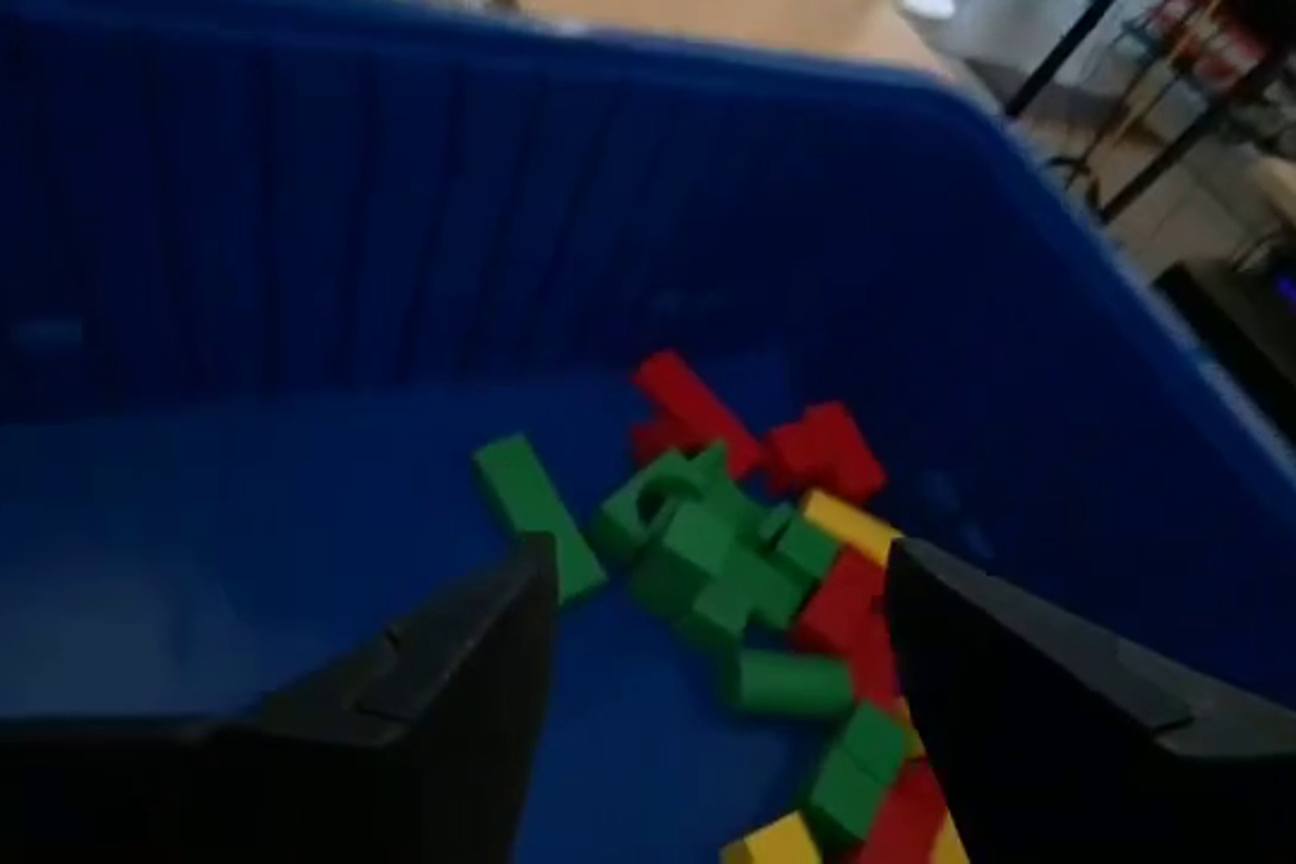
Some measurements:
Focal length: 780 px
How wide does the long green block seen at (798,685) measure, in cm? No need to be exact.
3 centimetres
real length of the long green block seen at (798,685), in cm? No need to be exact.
7 centimetres
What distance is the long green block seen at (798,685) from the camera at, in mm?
372 millimetres
